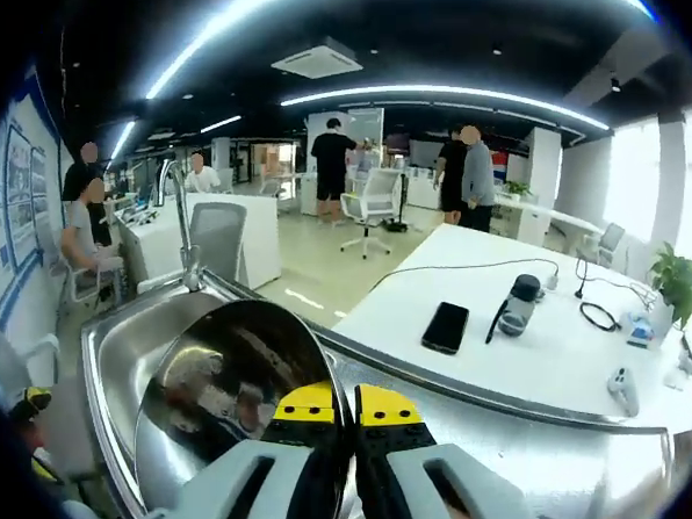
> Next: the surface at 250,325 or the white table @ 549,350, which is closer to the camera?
the surface at 250,325
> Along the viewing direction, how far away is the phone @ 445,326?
approx. 47 cm
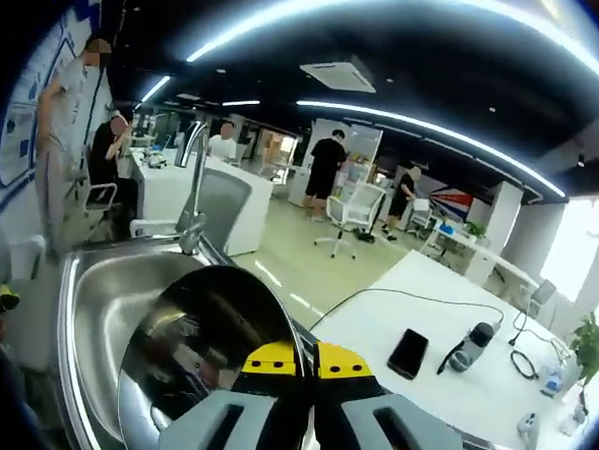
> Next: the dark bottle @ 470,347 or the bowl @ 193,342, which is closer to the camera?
the bowl
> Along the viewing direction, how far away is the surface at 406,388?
approx. 29 cm
